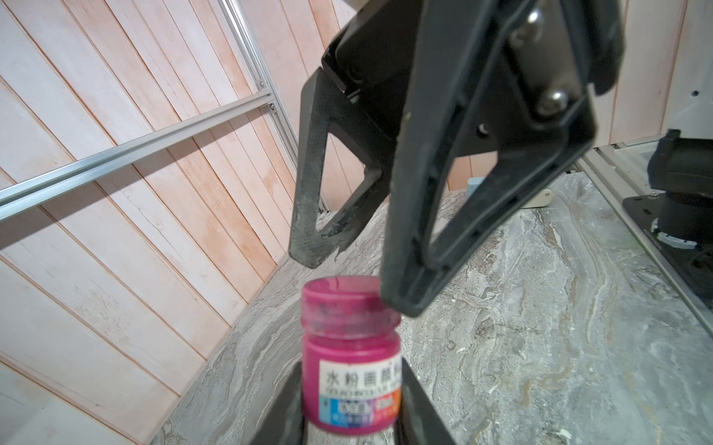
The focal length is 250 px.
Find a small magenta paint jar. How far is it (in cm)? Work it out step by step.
Location: (357, 414)
Edge pixels: (302, 356), (400, 354)
Size in the image = √((400 - 302)² + (356 - 354)²) = 98 px
Physical size ≈ 2.8 cm
Distance from the camera = focal length × physical size / size in the image = 250 × 2.8 / 98 = 7.1 cm
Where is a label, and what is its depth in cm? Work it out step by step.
Location: (360, 388)
Edge pixels: (319, 395), (400, 388)
Size in the image = √((400 - 319)² + (395 - 388)²) = 81 px
Physical size ≈ 2.3 cm
Distance from the camera = focal length × physical size / size in the image = 250 × 2.3 / 81 = 7.1 cm
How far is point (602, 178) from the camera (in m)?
0.476
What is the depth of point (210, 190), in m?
0.563
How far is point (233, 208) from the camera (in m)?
0.607
